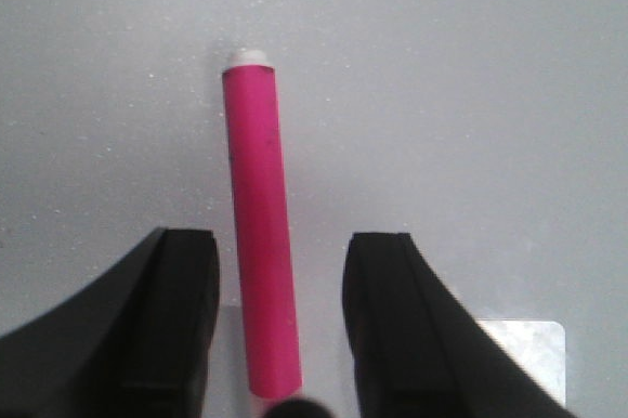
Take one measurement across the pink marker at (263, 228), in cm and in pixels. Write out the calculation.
Actual size ≈ 1.5 cm
Endpoints: (237, 231), (288, 226)
Size in the image = sqrt((288 - 237)^2 + (231 - 226)^2) = 51 px
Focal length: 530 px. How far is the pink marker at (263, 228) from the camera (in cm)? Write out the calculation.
Depth = focal length * actual size / size in the image = 530 * 1.5 / 51 = 15.6 cm
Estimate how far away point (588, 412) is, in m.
0.161
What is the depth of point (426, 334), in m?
0.081
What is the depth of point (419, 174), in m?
0.164
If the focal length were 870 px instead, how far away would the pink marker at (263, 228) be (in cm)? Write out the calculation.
Depth = focal length * actual size / size in the image = 870 * 1.5 / 51 = 25.6 cm
